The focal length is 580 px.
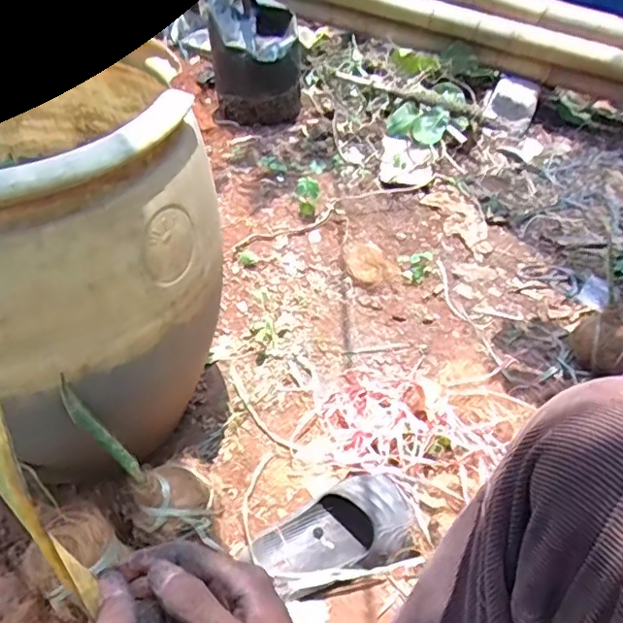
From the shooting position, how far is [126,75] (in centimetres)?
78.0

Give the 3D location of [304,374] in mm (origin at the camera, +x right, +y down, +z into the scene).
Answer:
(-12, 106, 980)

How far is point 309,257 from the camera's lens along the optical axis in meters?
1.227

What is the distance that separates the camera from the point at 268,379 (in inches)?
38.15

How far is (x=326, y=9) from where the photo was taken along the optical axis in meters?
1.810

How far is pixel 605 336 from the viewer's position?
102.3 centimetres

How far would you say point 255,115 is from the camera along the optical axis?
160.7 cm

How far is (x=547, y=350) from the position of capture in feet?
3.538

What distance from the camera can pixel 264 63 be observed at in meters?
1.495

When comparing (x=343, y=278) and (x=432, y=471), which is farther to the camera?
(x=343, y=278)

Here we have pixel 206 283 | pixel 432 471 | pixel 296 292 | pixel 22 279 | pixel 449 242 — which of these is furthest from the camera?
pixel 449 242

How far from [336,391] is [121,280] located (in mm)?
473

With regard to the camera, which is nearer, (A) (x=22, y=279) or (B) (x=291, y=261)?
(A) (x=22, y=279)

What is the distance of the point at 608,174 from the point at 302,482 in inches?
52.40

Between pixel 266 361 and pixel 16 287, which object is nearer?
pixel 16 287

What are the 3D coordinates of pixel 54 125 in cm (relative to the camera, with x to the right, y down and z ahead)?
(-37.3, -27.0, 86.7)

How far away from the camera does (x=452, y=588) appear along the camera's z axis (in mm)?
418

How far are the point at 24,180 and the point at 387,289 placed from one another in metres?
0.810

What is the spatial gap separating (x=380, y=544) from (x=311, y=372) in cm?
35.4

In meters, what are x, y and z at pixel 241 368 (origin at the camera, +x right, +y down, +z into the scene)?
(-0.119, 0.097, 0.988)

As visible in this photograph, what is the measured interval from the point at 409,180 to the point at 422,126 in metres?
0.181

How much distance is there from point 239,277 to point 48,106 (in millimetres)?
453

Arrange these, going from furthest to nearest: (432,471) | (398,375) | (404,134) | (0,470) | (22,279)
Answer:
(404,134), (398,375), (432,471), (22,279), (0,470)
